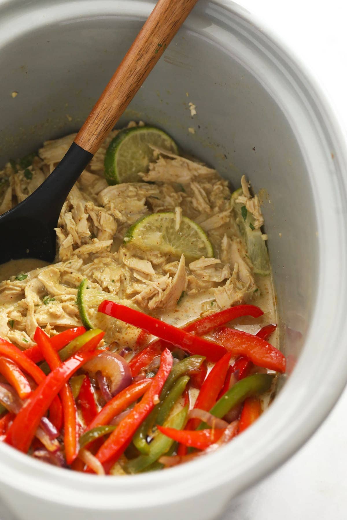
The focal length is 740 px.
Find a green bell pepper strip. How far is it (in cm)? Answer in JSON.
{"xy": [169, 383], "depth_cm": 37.2}
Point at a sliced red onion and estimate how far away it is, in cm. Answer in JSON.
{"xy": [111, 370], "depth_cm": 37.2}
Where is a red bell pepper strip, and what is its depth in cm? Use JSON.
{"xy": [64, 396], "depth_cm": 35.8}
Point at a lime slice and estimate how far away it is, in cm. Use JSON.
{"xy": [169, 236], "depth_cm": 43.0}
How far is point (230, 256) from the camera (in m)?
0.431
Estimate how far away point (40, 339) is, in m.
0.374
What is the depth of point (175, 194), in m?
0.448
